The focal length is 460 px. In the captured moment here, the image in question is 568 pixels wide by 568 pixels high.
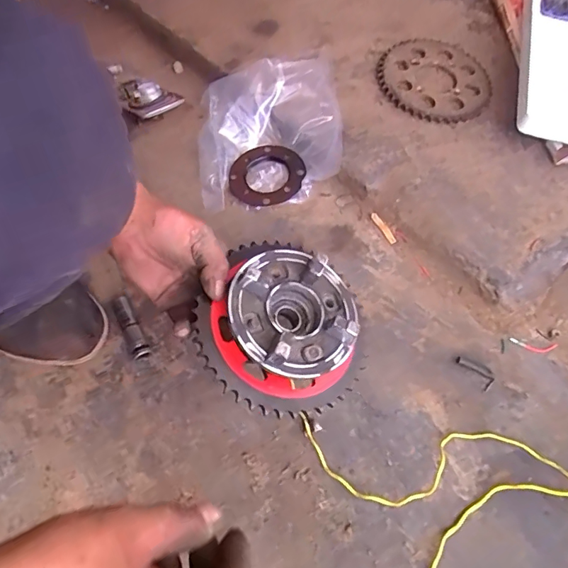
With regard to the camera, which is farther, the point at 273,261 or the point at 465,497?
the point at 465,497

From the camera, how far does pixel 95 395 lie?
1.625 feet

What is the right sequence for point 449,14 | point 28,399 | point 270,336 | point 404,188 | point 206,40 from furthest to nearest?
point 449,14 → point 206,40 → point 404,188 → point 28,399 → point 270,336

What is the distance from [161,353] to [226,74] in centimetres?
41.4

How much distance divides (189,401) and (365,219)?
319mm

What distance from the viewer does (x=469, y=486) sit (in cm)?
47.2

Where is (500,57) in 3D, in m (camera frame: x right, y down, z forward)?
(0.333, -0.350, 0.711)

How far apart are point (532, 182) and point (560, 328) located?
19.8 centimetres

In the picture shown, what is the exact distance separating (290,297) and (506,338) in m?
0.29

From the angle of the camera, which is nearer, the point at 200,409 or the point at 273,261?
the point at 273,261

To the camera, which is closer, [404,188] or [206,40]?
[404,188]

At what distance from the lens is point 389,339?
54.1 cm

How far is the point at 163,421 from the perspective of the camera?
1.587 feet

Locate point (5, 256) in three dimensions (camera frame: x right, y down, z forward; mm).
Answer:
(-110, -11, 183)

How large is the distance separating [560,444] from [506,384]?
0.258ft

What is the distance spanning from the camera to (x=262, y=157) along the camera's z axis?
2.104 ft

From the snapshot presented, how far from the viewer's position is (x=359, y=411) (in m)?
0.50

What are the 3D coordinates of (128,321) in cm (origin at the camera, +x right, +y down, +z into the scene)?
(-17.2, 4.2, 51.1)

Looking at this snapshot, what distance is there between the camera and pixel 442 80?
702 millimetres

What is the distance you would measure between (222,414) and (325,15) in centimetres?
66.2

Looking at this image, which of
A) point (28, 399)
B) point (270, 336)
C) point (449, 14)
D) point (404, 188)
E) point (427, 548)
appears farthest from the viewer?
point (449, 14)

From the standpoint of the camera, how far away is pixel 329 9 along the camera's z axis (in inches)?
30.68

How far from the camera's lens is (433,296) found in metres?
0.57
